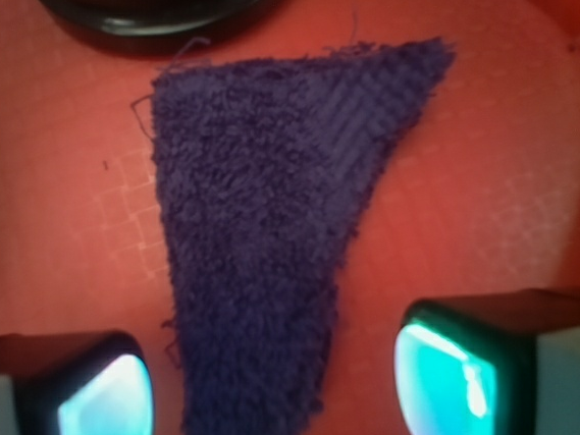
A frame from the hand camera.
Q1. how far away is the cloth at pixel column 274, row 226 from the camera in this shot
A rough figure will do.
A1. The cloth at pixel column 274, row 226 lies at roughly 85 millimeters from the camera.

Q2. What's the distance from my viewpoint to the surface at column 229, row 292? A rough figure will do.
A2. Relative to the camera, the surface at column 229, row 292 sits at a depth of 82 millimeters.

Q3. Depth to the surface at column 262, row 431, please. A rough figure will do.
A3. The camera is separated from the surface at column 262, row 431 by 79 millimeters.

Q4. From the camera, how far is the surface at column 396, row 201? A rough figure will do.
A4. Relative to the camera, the surface at column 396, row 201 sits at a depth of 99 millimeters.

